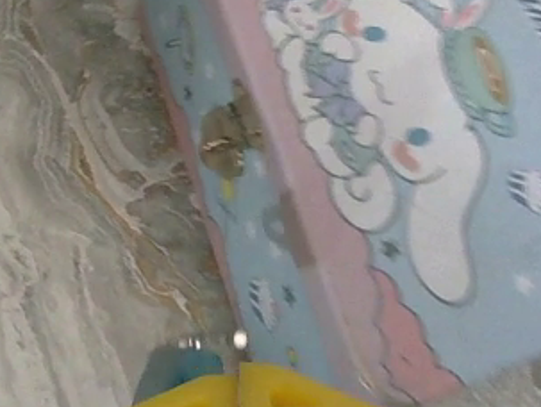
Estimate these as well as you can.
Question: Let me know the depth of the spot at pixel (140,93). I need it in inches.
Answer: 10.1 in or so.

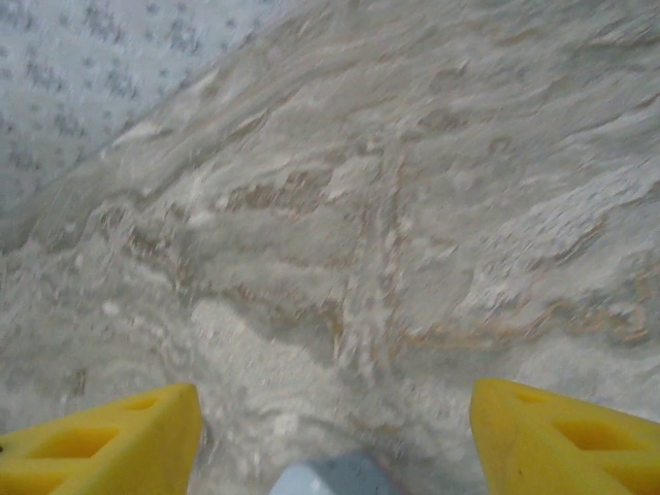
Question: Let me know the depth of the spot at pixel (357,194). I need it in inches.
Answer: 13.2 in or so.

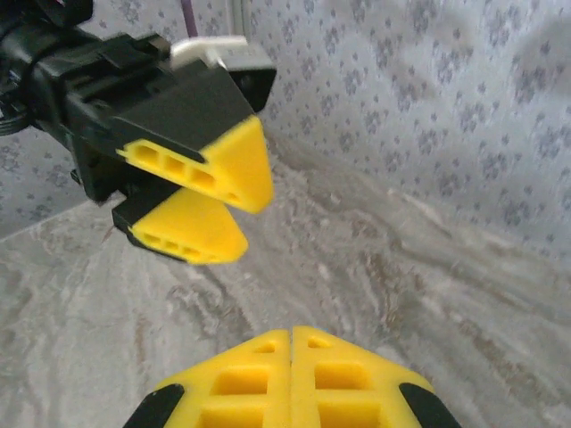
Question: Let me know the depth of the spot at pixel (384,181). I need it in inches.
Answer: 27.0 in or so.

